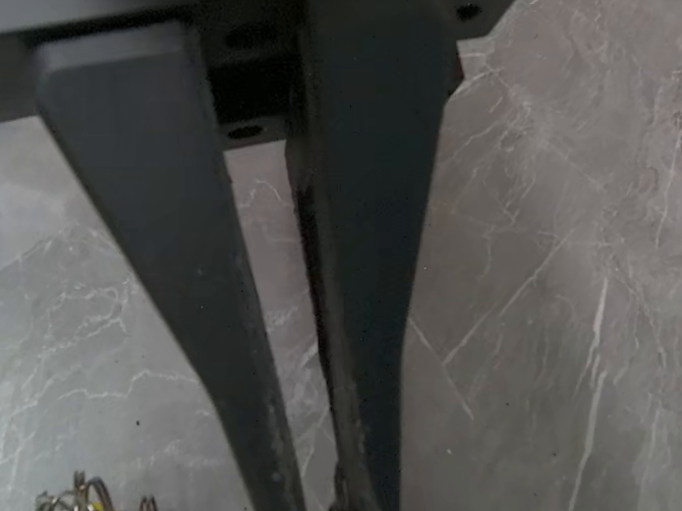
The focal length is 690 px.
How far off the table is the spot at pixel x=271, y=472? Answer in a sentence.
Measured up from the table, the spot at pixel x=271, y=472 is at 13.0 cm.
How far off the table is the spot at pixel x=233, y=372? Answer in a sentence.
Relative to the table, the height of the spot at pixel x=233, y=372 is 13.9 cm.
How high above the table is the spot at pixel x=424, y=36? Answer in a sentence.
Relative to the table, the height of the spot at pixel x=424, y=36 is 16.9 cm.
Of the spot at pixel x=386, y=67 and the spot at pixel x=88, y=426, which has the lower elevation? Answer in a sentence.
Of the spot at pixel x=386, y=67 and the spot at pixel x=88, y=426, the spot at pixel x=88, y=426 is lower.
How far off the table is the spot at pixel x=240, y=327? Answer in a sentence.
Measured up from the table, the spot at pixel x=240, y=327 is at 14.3 cm.
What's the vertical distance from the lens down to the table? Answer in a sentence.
The camera is 22.7 cm above the table.
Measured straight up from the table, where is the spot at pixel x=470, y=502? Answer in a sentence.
The spot at pixel x=470, y=502 is 0.0 cm above the table.
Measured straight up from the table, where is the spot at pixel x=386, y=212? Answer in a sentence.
Measured up from the table, the spot at pixel x=386, y=212 is at 15.3 cm.
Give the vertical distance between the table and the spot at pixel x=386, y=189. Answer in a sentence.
Measured up from the table, the spot at pixel x=386, y=189 is at 15.5 cm.
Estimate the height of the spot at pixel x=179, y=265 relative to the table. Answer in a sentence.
The spot at pixel x=179, y=265 is 14.8 cm above the table.
